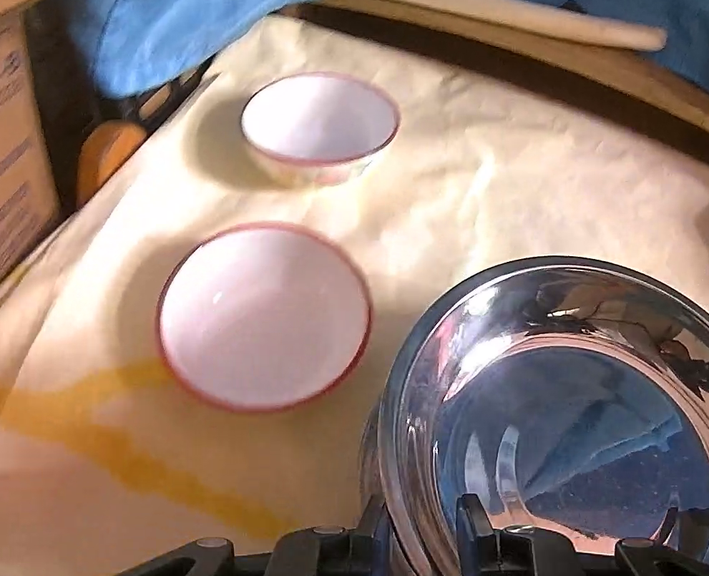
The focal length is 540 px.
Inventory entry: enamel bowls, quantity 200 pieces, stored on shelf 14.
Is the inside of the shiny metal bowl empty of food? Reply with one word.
Yes

As seen in the photo, which lies farther from the camera: pixel (307, 573) or pixel (103, 184)?
It's pixel (103, 184).

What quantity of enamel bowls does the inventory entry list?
The entry lists 200 pieces.

whats closer to the camera pixel (343, 468) or the cream cloth at (491, 187)
Pixel (343, 468) is in front.

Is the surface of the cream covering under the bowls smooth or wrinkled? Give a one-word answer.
Wrinkled

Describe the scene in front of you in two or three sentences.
Two white bowls with red rims sit on a wrinkled, cream-coloured covering, with a large shiny metal bowl at the lower right. Black gripper fingers are visible along the bottom edge. Blue fabric and a pale rod lie at the top, and part of a cardboard box shows at the left.

